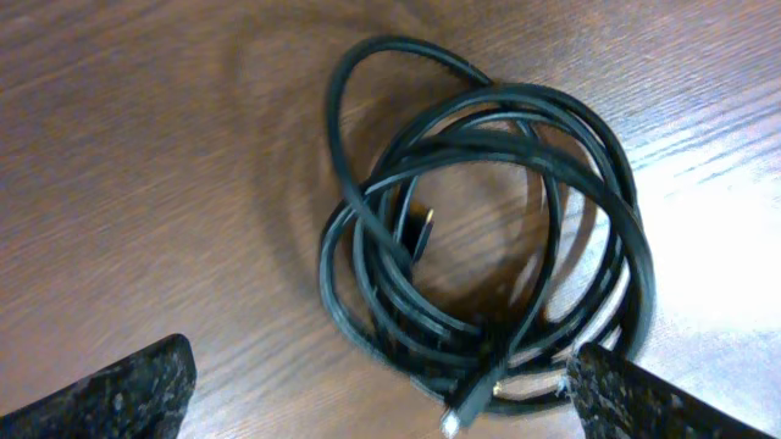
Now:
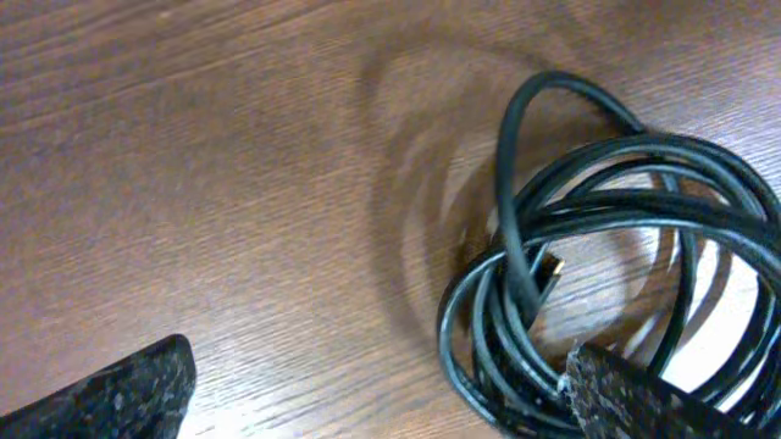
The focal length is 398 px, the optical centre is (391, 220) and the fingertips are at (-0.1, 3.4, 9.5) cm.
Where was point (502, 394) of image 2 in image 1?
[406, 345]
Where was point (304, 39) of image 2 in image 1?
[163, 32]
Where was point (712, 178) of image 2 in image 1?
[555, 120]
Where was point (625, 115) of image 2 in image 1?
[470, 70]
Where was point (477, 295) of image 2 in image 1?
[355, 250]
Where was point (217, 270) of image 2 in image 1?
[119, 256]
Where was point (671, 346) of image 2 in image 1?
[546, 277]
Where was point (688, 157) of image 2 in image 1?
[529, 103]
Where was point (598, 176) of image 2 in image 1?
[450, 128]
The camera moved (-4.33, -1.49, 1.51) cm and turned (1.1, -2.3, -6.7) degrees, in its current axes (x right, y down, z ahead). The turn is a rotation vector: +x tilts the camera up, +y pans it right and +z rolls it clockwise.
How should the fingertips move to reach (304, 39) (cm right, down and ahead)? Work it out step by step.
Same point in image 1: (163, 32)
Lens distortion: small
With the camera's turn undone = (163, 32) rotated by (-1.1, 2.3, 6.7) degrees = (208, 21)
Disparity in x = 208 - 304 = -96 px
Pixels from centre = 208 - 391 = -183 px
Depth = (focal length * move right - pixels from centre * move ahead) / disparity = (398 * (-4.33) - (-183) * 1.51) / (-96) = (-1723.34 - (-276.33)) / (-96) = -1447.01 / (-96) = 15.1 cm
Right of the camera = (x - centre x) * depth / focal length = (304 - 391) * 15.1 / 398 = -3.3 cm
Down from the camera = (y - centre y) * depth / focal length = (39 - 220) * 15.1 / 398 = -6.9 cm
Offset = (right, down, depth) - fingertips = (-3.3, -6.9, 15.1) - (-0.1, 3.4, 9.5) = (-3.2, -10.3, 5.6) cm
Between the fingers? no
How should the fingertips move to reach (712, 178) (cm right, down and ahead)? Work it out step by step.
Same point in image 1: (555, 120)
Lens distortion: small
With the camera's turn undone = (555, 120) rotated by (-1.1, 2.3, 6.7) degrees = (584, 147)
Disparity in x = 584 - 712 = -128 px
Pixels from centre = 584 - 391 = 193 px
Depth = (focal length * move right - pixels from centre * move ahead) / disparity = (398 * (-4.33) - 193 * 1.51) / (-128) = (-1723.34 - 291.43) / (-128) = -2014.77 / (-128) = 15.7 cm
Right of the camera = (x - centre x) * depth / focal length = (712 - 391) * 15.7 / 398 = 12.7 cm
Down from the camera = (y - centre y) * depth / focal length = (178 - 220) * 15.7 / 398 = -1.7 cm
Offset = (right, down, depth) - fingertips = (12.7, -1.7, 15.7) - (-0.1, 3.4, 9.5) = (12.8, -5.1, 6.2) cm
Between the fingers? no
